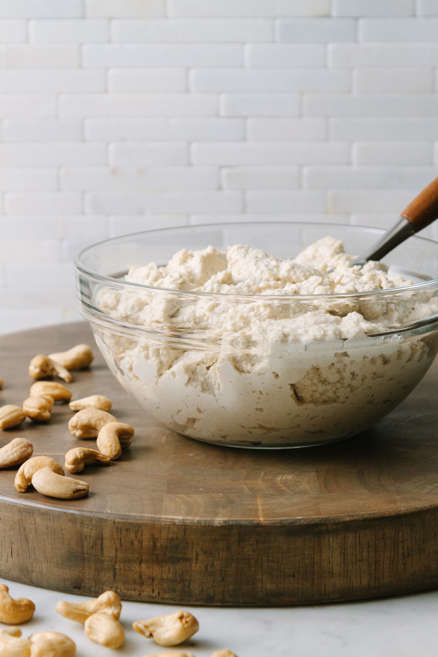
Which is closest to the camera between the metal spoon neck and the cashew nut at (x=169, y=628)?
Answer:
The cashew nut
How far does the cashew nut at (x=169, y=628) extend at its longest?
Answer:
~2.5 cm
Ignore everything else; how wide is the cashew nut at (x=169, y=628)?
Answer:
~1.2 cm
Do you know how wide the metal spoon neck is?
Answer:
~0.9 cm
